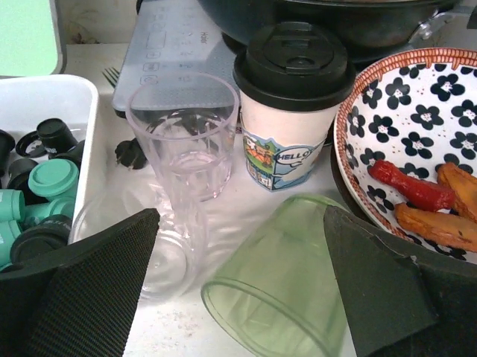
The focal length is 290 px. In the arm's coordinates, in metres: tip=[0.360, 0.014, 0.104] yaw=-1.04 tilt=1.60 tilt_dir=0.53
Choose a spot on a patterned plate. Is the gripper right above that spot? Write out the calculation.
Patterned plate: pixel (408, 114)
Going straight down, the gripper lands at: (231, 259)
Error right in the picture ≈ 0.161 m
Error up in the picture ≈ 0.138 m
Picture right, in the arm's axes = (cos(yaw), sin(yaw)) = (cos(-1.04), sin(-1.04)) = (0.506, -0.862)
Picture up, in the arm's axes = (-sin(yaw), cos(yaw)) = (0.862, 0.506)
Move = error right * picture right + error up * picture up = 0.161 * (0.506, -0.862) + 0.138 * (0.862, 0.506) = (0.200, -0.069) m
Target = tip + move = (0.360, 0.014) + (0.200, -0.069) = (0.560, -0.055) m
Length of the move = sqrt(0.200^2 + (-0.069)^2) = 0.212 m
Lined up (within 0.02 m)? 0.212 >= 0.02, so no
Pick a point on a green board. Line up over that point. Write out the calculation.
Green board: pixel (32, 51)
Going straight down, the gripper lands at: (231, 259)
Error right in the picture ≈ -0.204 m
Error up in the picture ≈ 0.204 m
Picture right, in the arm's axes = (cos(yaw), sin(yaw)) = (cos(-1.04), sin(-1.04)) = (0.506, -0.862)
Picture up, in the arm's axes = (-sin(yaw), cos(yaw)) = (0.862, 0.506)
Move = error right * picture right + error up * picture up = -0.204 * (0.506, -0.862) + 0.204 * (0.862, 0.506) = (0.073, 0.279) m
Target = tip + move = (0.360, 0.014) + (0.073, 0.279) = (0.433, 0.293) m
Length of the move = sqrt(0.073^2 + 0.279^2) = 0.288 m
Lined up before moving (within 0.02 m)? 0.288 >= 0.02, so no
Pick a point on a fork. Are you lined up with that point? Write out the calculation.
Fork: pixel (108, 74)
Going straight down, the gripper lands at: (231, 259)
Error right in the picture ≈ -0.169 m
Error up in the picture ≈ 0.273 m
Picture right, in the arm's axes = (cos(yaw), sin(yaw)) = (cos(-1.04), sin(-1.04)) = (0.506, -0.862)
Picture up, in the arm's axes = (-sin(yaw), cos(yaw)) = (0.862, 0.506)
Move = error right * picture right + error up * picture up = -0.169 * (0.506, -0.862) + 0.273 * (0.862, 0.506) = (0.150, 0.284) m
Target = tip + move = (0.360, 0.014) + (0.150, 0.284) = (0.510, 0.298) m
Length of the move = sqrt(0.150^2 + 0.284^2) = 0.321 m
Lined up (within 0.02 m)? 0.321 >= 0.02, so no
